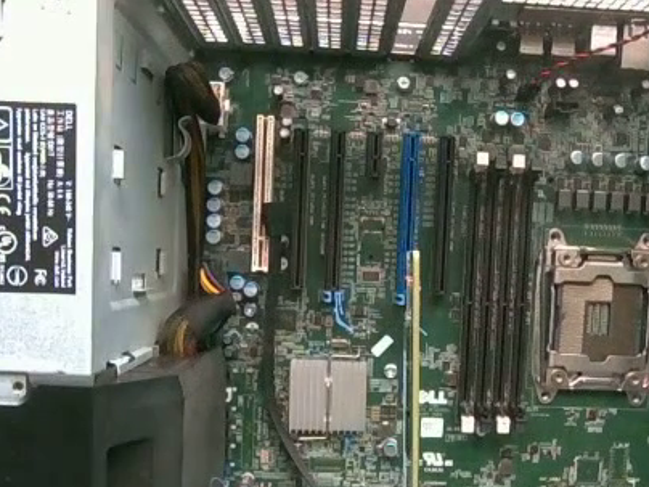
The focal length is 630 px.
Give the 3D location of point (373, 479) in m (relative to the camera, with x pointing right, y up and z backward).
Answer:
(0.029, -0.140, -0.362)

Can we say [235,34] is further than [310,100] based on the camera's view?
No

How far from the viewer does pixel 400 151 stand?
366 millimetres

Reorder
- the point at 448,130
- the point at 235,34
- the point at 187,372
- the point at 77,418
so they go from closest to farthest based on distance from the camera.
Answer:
the point at 77,418 < the point at 187,372 < the point at 235,34 < the point at 448,130

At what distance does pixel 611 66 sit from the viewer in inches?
13.72

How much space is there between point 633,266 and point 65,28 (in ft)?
1.020

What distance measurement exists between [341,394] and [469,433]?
0.081 m

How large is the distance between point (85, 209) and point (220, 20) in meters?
0.144

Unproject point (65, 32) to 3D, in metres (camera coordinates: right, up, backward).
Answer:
(-0.086, 0.070, -0.224)

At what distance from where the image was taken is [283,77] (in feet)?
1.210

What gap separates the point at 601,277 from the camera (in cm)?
35.8

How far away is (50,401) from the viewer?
0.720ft

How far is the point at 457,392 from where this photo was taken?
36.1 cm

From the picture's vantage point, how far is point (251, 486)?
0.359 meters

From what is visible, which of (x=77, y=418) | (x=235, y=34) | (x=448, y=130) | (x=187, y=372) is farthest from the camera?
(x=448, y=130)

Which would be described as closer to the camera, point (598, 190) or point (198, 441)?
point (198, 441)

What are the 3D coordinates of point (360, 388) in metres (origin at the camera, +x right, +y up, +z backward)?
(0.021, -0.083, -0.356)

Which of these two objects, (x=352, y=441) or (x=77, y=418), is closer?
(x=77, y=418)

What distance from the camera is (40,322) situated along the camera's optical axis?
0.222m

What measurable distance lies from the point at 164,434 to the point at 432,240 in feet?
0.616

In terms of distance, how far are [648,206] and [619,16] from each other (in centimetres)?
10.5

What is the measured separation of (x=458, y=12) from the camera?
295 millimetres

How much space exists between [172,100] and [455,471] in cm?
25.7
